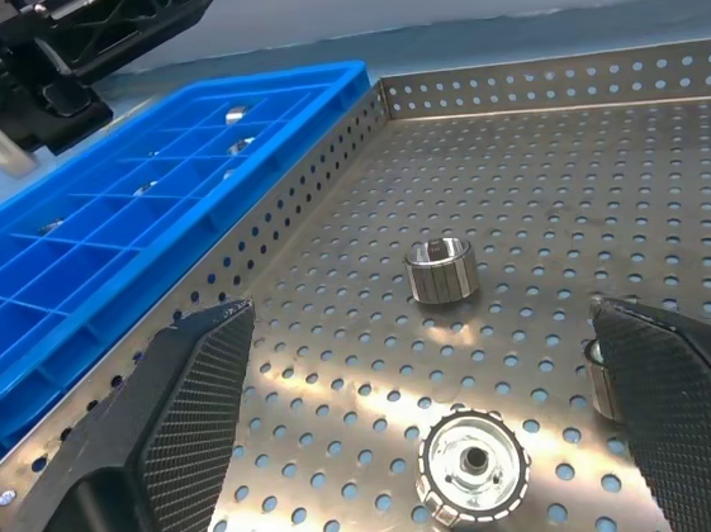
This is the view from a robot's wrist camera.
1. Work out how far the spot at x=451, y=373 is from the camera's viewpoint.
Approx. 24.7 cm.
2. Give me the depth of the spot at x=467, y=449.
Approx. 18.2 cm.
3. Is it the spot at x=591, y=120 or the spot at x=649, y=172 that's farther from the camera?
The spot at x=591, y=120.
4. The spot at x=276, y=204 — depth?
Approx. 37.2 cm.
